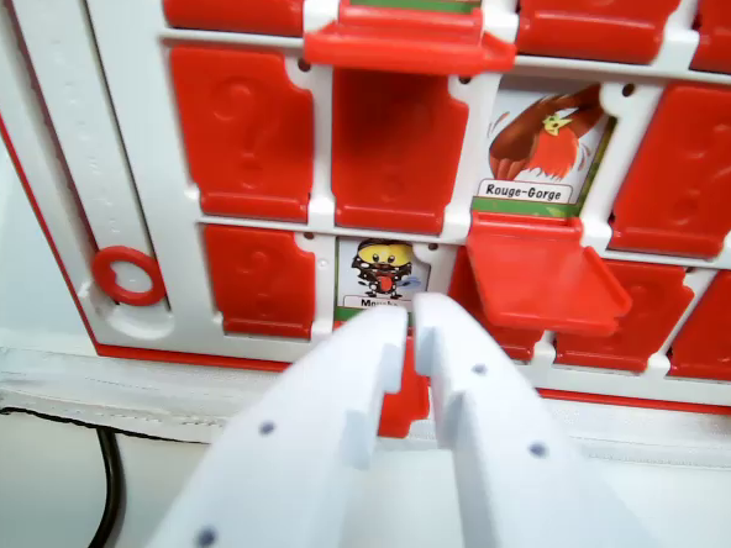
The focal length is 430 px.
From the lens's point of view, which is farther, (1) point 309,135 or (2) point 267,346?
(2) point 267,346

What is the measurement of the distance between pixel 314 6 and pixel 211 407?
0.123 m

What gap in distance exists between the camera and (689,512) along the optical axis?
14.4 cm

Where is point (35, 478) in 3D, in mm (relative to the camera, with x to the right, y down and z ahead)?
(-116, 72, 150)

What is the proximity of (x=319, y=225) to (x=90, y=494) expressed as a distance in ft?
0.428

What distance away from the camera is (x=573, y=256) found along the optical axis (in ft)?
0.310

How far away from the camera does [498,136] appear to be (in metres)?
0.094

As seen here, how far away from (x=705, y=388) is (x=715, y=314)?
1.14 inches

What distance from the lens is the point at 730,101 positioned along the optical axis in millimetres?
80

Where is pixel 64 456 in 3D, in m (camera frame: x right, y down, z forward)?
(-0.106, 0.064, 0.152)

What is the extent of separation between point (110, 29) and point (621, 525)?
0.112 meters

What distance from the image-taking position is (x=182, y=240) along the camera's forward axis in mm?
108

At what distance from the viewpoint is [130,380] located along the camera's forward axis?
144 millimetres

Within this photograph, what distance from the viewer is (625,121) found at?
8.7cm

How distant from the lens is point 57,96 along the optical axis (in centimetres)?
9.0

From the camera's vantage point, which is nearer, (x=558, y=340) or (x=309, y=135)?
(x=309, y=135)

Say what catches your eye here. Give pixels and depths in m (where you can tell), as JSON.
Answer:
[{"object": "uncovered bird card", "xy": [384, 272], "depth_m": 0.120}, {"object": "white game board", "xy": [115, 121], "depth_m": 0.094}, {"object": "white padded mat", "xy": [78, 386], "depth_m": 0.144}, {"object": "black cable", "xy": [109, 504]}, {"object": "red ring", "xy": [127, 277]}]

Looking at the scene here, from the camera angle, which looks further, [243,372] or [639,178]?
[243,372]
